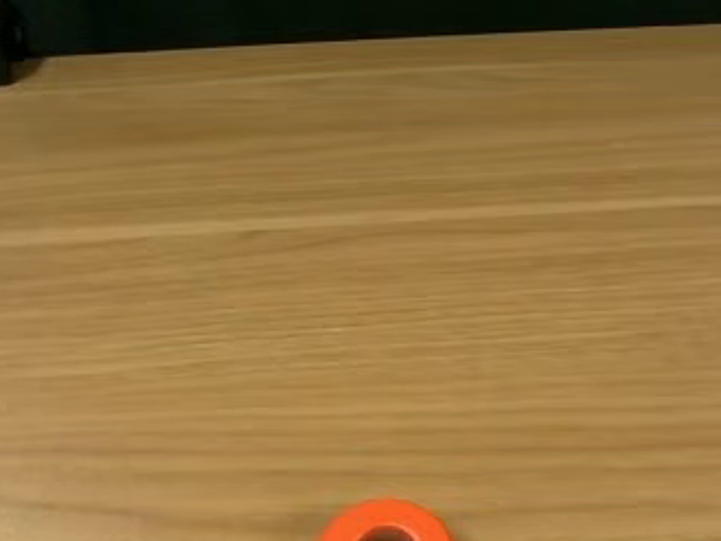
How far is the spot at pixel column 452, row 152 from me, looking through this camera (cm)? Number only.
47.0
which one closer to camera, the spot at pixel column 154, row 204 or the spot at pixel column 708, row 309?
spot at pixel column 708, row 309
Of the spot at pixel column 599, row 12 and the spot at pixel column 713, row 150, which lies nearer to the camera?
spot at pixel column 713, row 150
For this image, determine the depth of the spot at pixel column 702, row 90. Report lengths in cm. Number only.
52.3
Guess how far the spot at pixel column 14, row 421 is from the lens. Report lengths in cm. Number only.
31.4
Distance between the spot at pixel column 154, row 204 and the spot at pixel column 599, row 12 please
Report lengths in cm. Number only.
42.2
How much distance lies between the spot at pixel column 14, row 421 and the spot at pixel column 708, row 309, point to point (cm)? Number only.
28.0
